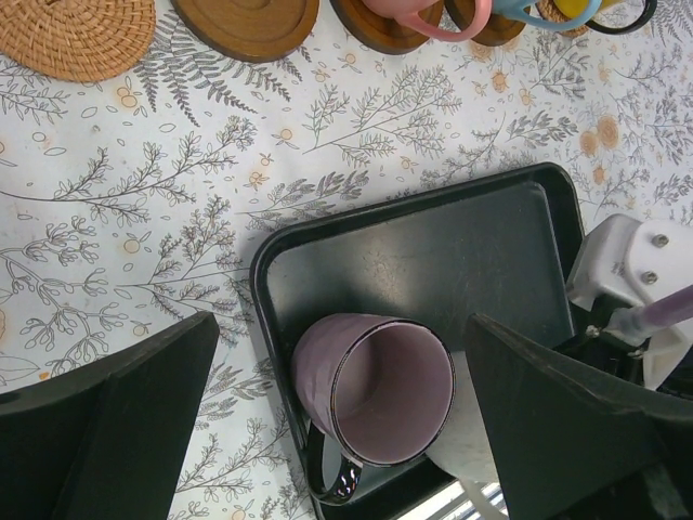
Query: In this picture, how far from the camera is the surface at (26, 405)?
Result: 6.7 centimetres
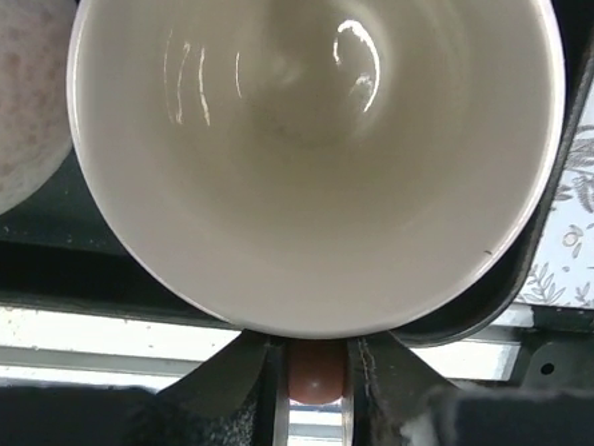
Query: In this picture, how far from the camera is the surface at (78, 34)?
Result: 8.2 centimetres
